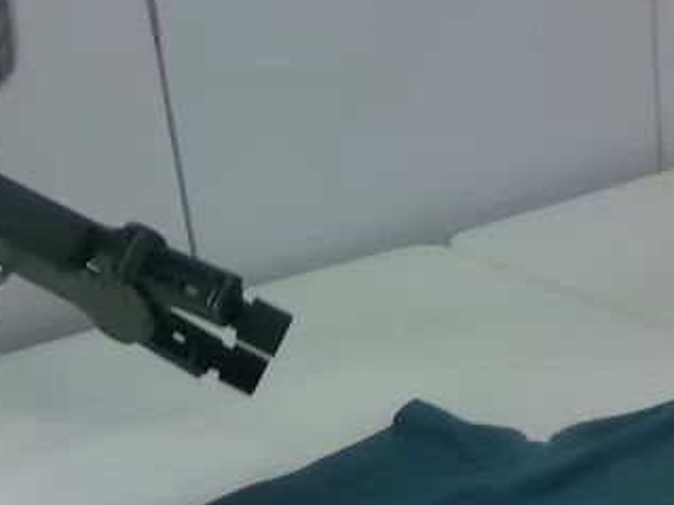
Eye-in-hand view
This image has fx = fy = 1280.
| range to the surface at (446, 32) | 95.2cm |
| depth to the surface at (630, 315) | 75.0cm |
| d_depth(the surface at (480, 349), the surface at (539, 476)) | 17.2cm |
| the surface at (349, 296) distance from viewpoint | 85.4cm |
| the surface at (155, 68) distance to camera | 87.3cm |
| 3D dist the surface at (630, 315) to the surface at (389, 87) | 28.1cm |
| lens-to-surface at (389, 87) distance | 94.4cm |
| point-to-point distance the surface at (349, 296)–the surface at (446, 32) | 22.5cm |
